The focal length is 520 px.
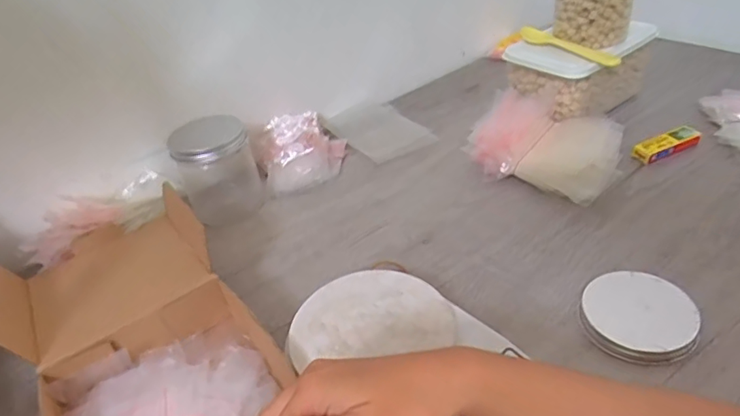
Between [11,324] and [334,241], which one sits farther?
[334,241]

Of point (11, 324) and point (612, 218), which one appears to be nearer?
point (11, 324)

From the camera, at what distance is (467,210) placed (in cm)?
59.5

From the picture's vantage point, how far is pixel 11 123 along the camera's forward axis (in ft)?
1.87

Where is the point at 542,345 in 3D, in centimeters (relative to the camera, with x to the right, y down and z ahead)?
(14.8, 11.8, 44.4)

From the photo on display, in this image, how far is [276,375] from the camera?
43.0 centimetres

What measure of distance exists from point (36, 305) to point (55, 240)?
0.09 meters

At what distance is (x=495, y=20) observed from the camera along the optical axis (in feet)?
2.93

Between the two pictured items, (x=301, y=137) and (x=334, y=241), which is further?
(x=301, y=137)

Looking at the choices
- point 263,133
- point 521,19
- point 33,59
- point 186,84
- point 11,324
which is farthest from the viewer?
point 521,19

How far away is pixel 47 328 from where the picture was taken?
18.24 inches

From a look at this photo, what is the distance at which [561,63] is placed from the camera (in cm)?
65.8

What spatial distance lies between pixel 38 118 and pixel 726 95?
2.830 ft

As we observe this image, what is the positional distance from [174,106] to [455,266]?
0.40 metres

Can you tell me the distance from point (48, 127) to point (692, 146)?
0.77m

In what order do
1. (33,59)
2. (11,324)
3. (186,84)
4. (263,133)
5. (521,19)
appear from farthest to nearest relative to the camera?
(521,19), (263,133), (186,84), (33,59), (11,324)

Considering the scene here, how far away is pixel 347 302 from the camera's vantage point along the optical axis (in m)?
0.45

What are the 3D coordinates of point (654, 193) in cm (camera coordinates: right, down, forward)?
(32.6, -1.7, 59.3)

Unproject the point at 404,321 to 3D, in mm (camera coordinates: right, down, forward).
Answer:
(29, 95, 431)

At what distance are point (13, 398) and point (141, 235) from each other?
18.7cm

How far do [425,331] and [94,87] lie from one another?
469 mm

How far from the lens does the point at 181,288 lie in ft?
1.56

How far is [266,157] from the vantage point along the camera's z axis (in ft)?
2.27
